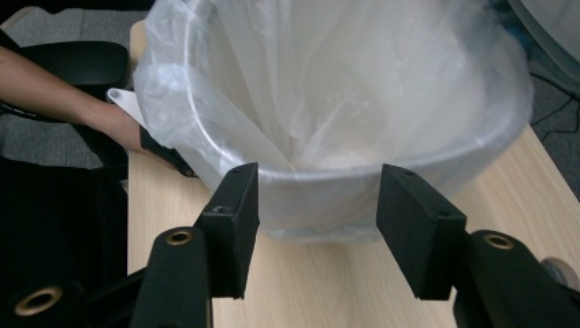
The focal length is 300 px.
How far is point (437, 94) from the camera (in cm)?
23.9
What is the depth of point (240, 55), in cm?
24.6
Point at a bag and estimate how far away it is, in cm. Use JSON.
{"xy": [323, 89], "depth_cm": 34.1}
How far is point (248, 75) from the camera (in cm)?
26.3
